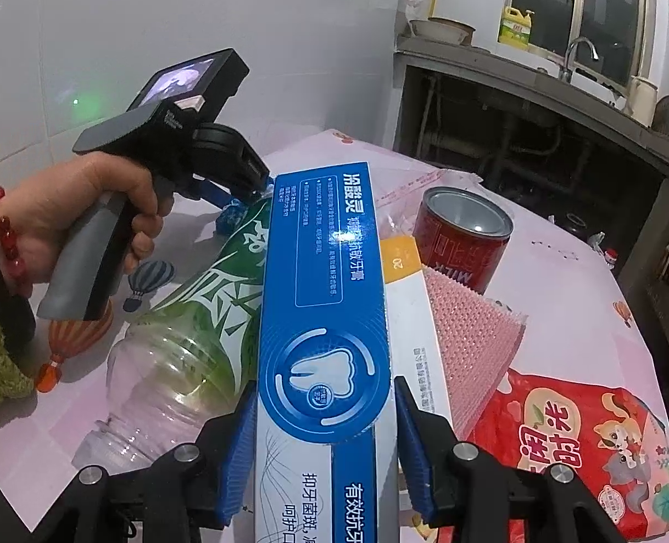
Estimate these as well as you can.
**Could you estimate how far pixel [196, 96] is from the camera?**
7.2 in

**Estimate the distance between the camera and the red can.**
8.1 in

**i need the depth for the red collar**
I can't spot any red collar.

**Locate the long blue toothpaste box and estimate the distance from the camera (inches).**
[322, 295], 4.8 in

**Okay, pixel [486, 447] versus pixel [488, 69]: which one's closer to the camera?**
pixel [486, 447]

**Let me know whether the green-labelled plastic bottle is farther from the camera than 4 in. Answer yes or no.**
yes

